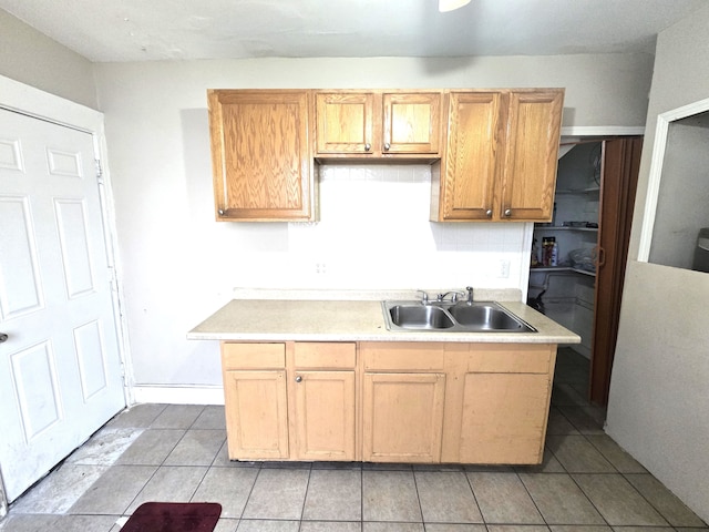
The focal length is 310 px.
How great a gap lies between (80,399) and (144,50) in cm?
228

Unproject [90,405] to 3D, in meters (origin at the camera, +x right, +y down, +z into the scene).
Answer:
(-1.78, 0.94, 2.12)

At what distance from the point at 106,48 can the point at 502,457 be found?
339 cm

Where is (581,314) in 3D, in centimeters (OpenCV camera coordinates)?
(247, 52, 342)

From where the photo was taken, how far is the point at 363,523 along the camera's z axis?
1.52 meters

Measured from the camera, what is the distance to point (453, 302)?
7.18 ft

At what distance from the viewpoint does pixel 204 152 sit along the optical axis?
220cm

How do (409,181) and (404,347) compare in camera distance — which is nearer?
(404,347)

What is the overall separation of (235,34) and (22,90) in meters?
1.15

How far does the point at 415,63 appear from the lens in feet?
6.80

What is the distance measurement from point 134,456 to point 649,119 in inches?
146

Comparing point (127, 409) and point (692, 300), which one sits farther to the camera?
point (127, 409)

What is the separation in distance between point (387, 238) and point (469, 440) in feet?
4.37

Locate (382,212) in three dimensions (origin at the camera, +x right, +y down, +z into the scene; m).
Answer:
(0.20, -0.38, 2.22)

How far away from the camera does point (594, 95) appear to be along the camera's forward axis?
209 cm

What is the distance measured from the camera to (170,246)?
2.30 meters

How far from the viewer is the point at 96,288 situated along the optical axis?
216cm

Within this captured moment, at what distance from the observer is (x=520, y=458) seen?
1760 millimetres

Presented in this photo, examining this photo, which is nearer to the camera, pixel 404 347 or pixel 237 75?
pixel 404 347

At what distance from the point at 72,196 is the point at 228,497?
2.01 meters

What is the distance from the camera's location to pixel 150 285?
2.34m
